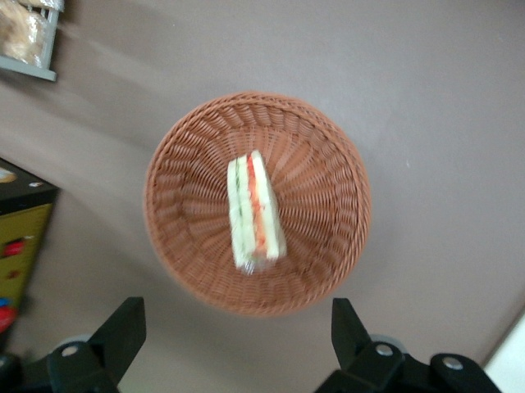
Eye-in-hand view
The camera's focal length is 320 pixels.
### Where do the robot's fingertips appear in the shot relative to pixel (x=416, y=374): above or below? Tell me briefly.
In the shot, the robot's fingertips are above pixel (x=416, y=374).

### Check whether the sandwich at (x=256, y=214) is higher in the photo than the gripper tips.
Yes.

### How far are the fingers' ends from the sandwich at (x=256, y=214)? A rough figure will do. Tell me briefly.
The fingertips are 20 centimeters from the sandwich at (x=256, y=214).

